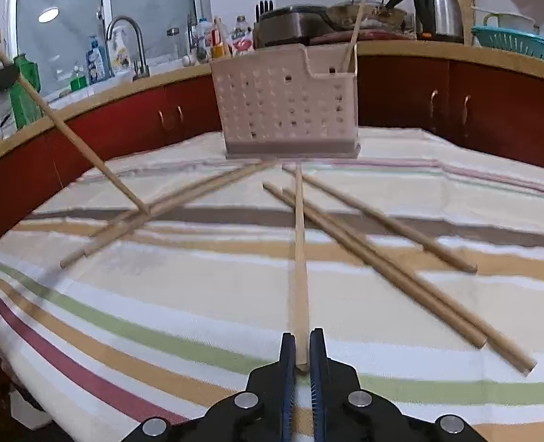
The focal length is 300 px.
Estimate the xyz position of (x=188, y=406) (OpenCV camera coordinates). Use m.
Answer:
(-0.039, 0.079, 0.108)

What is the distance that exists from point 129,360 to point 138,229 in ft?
0.519

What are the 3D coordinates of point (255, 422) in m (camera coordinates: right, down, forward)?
(-0.006, 0.054, 0.066)

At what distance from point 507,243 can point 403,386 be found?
144mm

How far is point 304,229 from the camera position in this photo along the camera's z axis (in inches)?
8.47

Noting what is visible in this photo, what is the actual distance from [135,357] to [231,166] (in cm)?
27.9

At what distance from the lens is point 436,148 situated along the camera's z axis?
0.353m

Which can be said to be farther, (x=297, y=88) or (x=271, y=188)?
(x=297, y=88)

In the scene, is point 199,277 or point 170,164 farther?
point 170,164

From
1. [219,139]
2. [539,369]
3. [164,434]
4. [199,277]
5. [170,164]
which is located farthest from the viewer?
[219,139]

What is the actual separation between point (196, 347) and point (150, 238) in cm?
14.0

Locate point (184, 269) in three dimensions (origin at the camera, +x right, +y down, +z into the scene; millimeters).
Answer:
(-62, 32, 199)

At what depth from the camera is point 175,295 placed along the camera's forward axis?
176 mm

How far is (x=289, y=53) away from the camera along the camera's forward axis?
304 mm

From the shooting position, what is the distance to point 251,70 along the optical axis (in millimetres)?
332

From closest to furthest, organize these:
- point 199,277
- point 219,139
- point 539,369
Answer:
1. point 539,369
2. point 199,277
3. point 219,139

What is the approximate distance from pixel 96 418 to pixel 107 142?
86.7 centimetres

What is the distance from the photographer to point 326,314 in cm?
14.4

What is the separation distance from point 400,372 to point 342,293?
0.058 metres

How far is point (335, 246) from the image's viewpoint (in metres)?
0.195

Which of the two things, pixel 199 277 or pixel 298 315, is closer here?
pixel 298 315

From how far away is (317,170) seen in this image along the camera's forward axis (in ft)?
1.057

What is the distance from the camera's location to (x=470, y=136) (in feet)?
1.767
